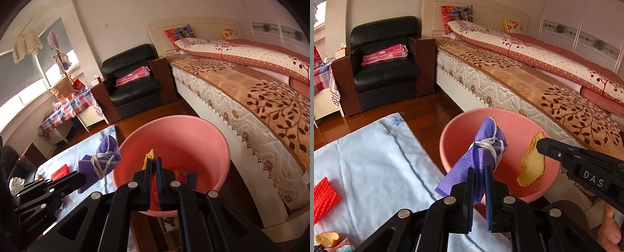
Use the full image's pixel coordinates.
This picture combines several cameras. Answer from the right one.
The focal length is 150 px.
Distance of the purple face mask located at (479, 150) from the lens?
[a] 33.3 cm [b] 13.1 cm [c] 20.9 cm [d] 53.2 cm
[b] 13.1 cm

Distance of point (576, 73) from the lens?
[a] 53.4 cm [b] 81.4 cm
[a] 53.4 cm

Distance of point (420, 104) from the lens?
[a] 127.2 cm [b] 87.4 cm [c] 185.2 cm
[a] 127.2 cm

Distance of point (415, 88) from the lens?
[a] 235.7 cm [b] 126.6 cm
[b] 126.6 cm

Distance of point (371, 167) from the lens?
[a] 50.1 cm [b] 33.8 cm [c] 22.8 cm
[c] 22.8 cm

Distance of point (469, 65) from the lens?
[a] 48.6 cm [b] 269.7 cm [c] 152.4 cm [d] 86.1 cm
[d] 86.1 cm

